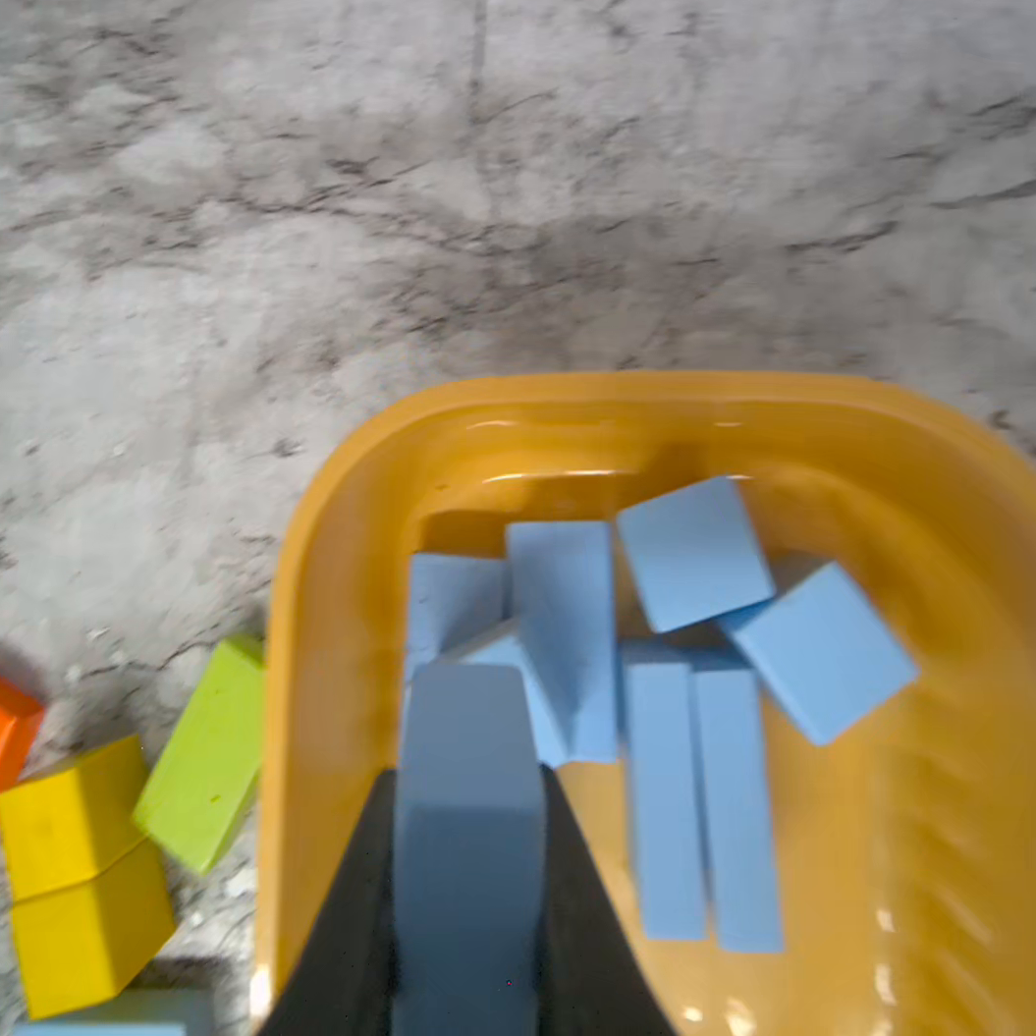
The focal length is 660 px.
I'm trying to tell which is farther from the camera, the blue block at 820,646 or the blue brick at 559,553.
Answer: the blue brick
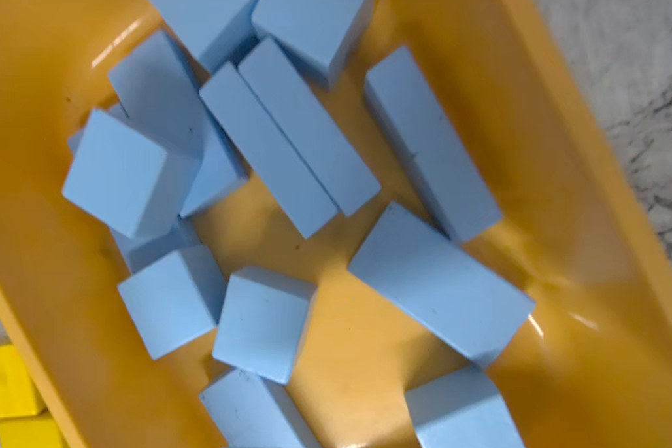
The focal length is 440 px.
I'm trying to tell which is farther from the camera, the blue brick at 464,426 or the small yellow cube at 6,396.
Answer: the small yellow cube
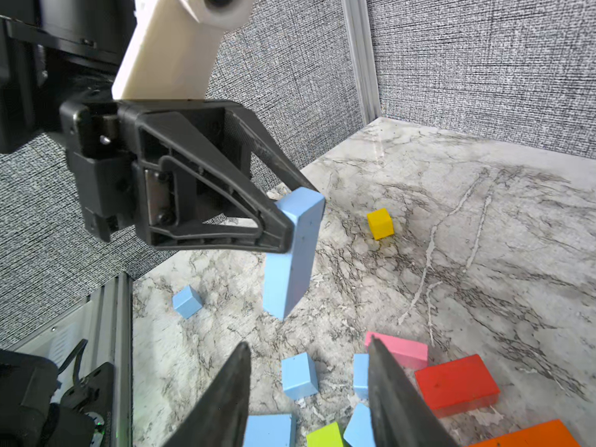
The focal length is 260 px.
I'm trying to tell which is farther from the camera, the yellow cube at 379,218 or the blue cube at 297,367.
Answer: the yellow cube
